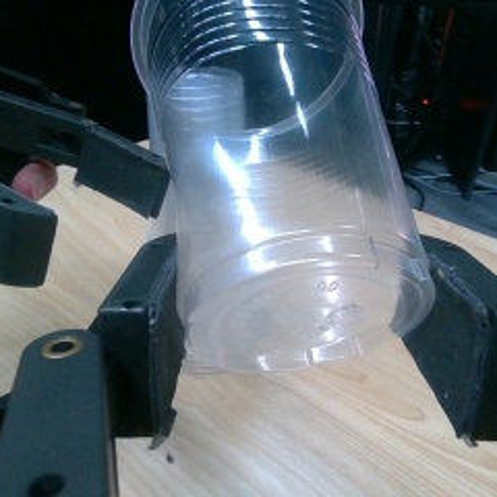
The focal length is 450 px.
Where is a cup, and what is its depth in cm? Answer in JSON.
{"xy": [303, 278], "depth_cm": 7.3}
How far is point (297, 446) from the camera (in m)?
0.26
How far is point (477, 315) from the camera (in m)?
0.07
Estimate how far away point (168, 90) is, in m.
0.11
